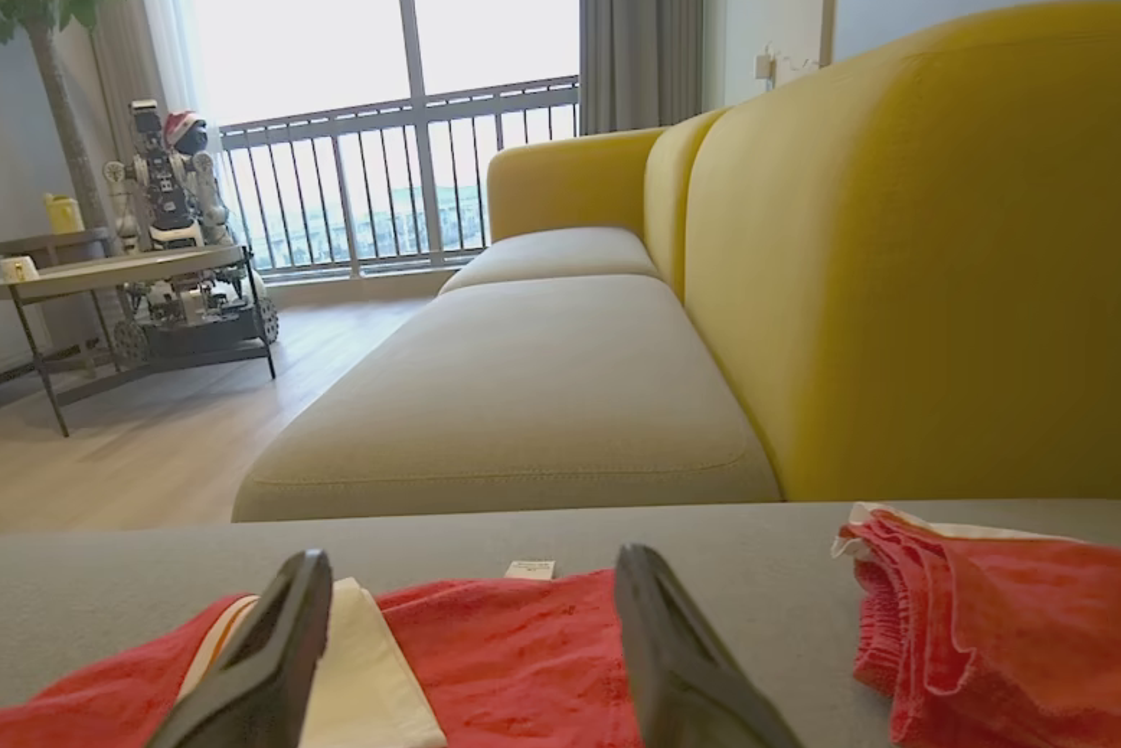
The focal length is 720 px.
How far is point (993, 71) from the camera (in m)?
0.481
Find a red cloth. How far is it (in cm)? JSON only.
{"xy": [1085, 686], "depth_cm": 25.4}
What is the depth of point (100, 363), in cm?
303.1
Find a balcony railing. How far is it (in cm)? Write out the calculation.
Position in the image: (355, 196)
Edges: (395, 102), (418, 266)
Apparent size = sqrt((418 - 395)**2 + (266 - 102)**2) = 166 px
Physical size ~ 82.2 cm
Depth = focal length * physical size / apparent size = 720 * 82.2 / 166 = 356.5 cm
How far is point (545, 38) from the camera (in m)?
3.390
